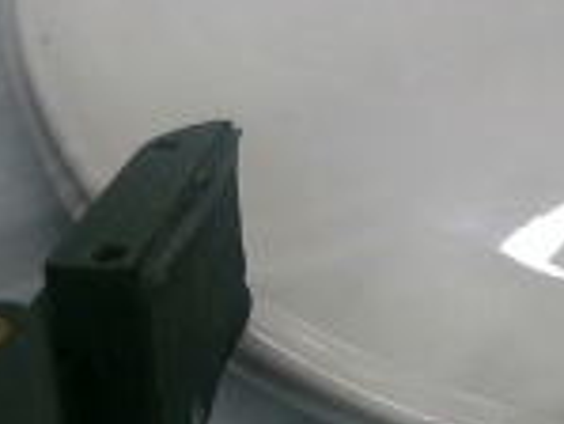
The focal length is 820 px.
> Is the spot at pixel [463, 266] set back farther from the camera than the spot at pixel [107, 202]?
Yes.
> Assess if the spot at pixel [304, 380] is at a larger distance from the camera than the spot at pixel [244, 81].
No.
> What is the true 3D distance from the spot at pixel [304, 380] to the spot at pixel [107, 202] (centimetres)?
I'd say 3.7cm.
> How far off is the spot at pixel [369, 410] from whoever took this picture (centimetres)?
It's 10.4cm away.
